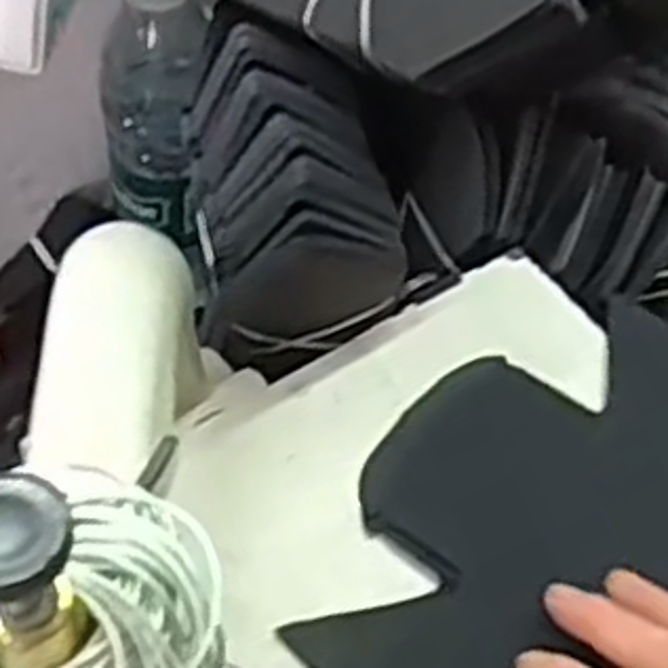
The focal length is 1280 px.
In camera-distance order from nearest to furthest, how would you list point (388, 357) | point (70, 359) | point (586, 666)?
1. point (70, 359)
2. point (586, 666)
3. point (388, 357)

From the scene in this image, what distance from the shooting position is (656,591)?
44.9 centimetres

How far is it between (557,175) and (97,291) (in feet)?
0.805

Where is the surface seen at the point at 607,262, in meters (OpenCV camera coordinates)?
(0.124, -0.033, 0.581)

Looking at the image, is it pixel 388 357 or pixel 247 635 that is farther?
pixel 388 357

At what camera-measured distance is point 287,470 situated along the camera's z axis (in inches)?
19.25

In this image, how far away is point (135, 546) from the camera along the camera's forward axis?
10.31 inches

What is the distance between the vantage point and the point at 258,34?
0.531 m

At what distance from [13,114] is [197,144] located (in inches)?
4.11

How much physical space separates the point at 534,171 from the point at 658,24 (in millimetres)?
114

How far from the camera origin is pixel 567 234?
570 mm

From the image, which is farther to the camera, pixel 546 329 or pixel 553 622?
pixel 546 329

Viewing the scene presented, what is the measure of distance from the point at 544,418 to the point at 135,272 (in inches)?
7.31

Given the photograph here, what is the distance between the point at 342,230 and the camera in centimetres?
48.7

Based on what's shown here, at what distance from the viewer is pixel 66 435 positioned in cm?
36.1

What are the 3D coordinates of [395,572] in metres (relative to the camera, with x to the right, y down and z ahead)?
(0.022, 0.085, 0.465)

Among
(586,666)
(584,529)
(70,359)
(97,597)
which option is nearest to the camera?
(97,597)

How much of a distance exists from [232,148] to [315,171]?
5.1 cm

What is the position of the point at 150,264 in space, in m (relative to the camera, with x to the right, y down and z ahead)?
(-0.059, -0.022, 0.410)

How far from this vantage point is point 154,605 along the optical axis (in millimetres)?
260

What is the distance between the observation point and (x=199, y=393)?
51.0 centimetres

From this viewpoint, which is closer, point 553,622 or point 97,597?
point 97,597

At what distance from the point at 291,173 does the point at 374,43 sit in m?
0.072
